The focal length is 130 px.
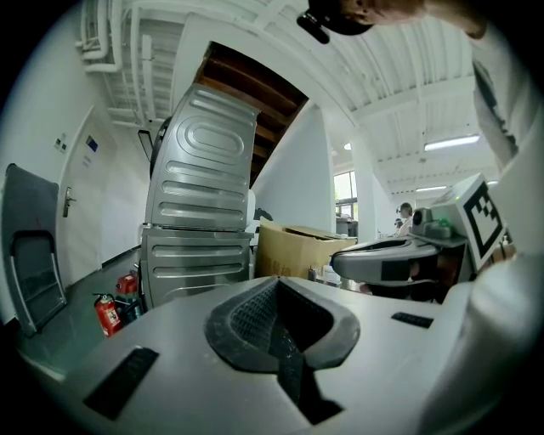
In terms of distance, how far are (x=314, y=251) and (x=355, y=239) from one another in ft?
1.543

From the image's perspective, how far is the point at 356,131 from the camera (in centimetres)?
148.5

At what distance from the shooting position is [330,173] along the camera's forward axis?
3.761ft

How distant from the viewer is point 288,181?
1567 millimetres

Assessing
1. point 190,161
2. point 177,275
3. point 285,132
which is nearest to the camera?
point 177,275

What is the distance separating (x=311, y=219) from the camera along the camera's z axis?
1265 millimetres

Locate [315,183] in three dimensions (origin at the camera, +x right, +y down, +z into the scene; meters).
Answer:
(0.423, -0.339, 1.254)

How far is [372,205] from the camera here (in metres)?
1.449

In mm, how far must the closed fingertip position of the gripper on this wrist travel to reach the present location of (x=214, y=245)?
532

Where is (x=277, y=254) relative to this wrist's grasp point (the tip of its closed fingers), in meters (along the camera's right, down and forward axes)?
(0.011, 0.181, 0.651)

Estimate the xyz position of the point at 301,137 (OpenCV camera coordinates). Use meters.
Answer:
(0.339, -0.999, 1.451)

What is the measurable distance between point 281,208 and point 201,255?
121.7 centimetres

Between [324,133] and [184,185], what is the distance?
1.398 metres

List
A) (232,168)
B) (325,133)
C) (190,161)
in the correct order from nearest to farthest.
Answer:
(190,161) < (232,168) < (325,133)

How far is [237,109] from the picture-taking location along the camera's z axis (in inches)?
24.71

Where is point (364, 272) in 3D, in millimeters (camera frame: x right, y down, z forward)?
(82, 51, 97)

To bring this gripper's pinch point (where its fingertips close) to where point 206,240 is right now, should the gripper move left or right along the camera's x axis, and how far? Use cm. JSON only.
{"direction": "left", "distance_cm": 31.2}

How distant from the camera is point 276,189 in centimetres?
173.3

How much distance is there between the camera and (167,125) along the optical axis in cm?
42.1

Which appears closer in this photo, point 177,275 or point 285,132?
point 177,275

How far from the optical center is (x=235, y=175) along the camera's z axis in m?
0.630

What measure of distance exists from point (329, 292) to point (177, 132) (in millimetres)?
744

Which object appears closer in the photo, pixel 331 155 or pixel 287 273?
pixel 287 273

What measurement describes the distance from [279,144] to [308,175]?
837 millimetres

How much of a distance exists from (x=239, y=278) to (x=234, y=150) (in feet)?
2.215

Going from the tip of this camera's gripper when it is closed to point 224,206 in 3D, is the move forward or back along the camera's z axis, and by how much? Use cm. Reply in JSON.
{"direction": "forward", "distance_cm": 48.1}

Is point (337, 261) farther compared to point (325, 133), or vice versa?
point (325, 133)
